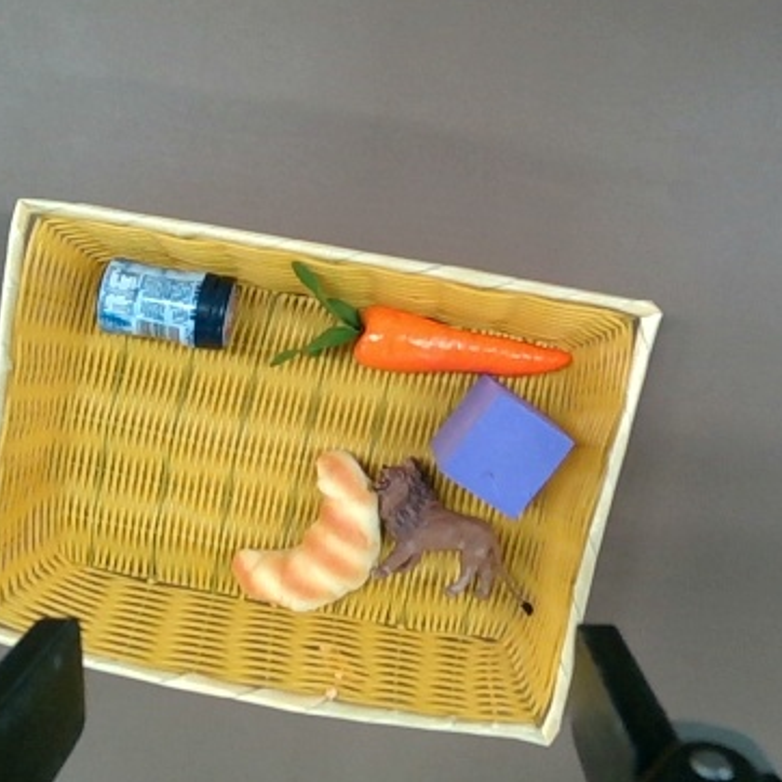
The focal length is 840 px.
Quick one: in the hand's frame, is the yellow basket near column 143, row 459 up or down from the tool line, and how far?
7.0 centimetres down
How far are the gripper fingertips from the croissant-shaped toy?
about 39.6 centimetres
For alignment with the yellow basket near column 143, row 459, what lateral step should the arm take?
15.6 centimetres to the left
